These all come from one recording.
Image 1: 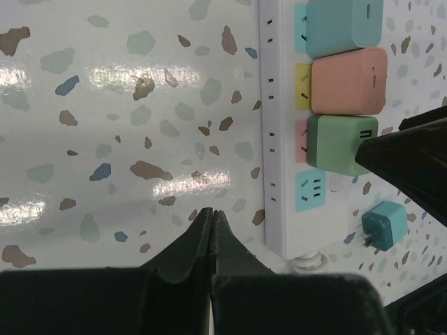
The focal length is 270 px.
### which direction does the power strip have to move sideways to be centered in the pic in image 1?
left

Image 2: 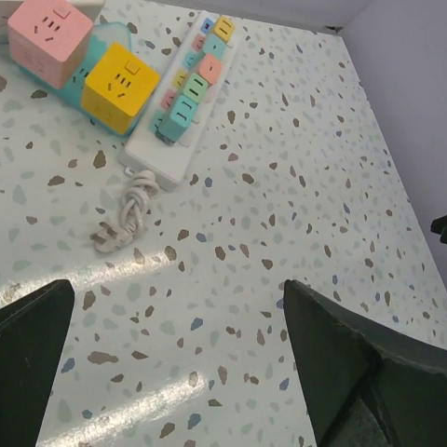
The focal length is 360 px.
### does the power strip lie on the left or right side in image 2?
left

